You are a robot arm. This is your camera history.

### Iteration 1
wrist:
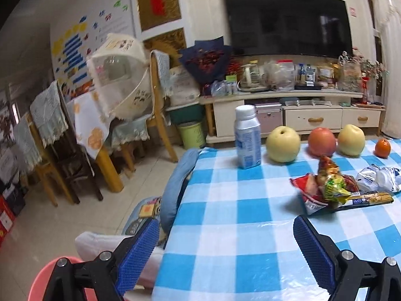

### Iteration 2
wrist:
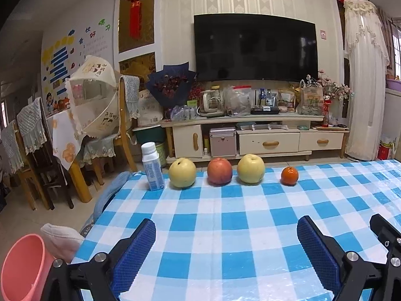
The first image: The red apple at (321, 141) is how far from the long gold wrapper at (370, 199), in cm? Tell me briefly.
Best guess: 18.0 centimeters.
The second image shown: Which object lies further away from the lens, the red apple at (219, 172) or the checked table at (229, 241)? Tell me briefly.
The red apple sits farther back.
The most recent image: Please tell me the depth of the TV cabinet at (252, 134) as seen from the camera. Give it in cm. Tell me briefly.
Depth: 144.4 centimeters.
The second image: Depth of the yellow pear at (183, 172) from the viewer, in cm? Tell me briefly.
Around 46.8 centimeters.
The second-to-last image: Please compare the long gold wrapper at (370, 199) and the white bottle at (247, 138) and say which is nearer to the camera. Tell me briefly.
The long gold wrapper is in front.
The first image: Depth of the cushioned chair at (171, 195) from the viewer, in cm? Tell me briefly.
Estimated at 34.6 centimeters.
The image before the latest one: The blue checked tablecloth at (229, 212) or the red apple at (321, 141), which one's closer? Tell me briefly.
It looks like the blue checked tablecloth is nearer.
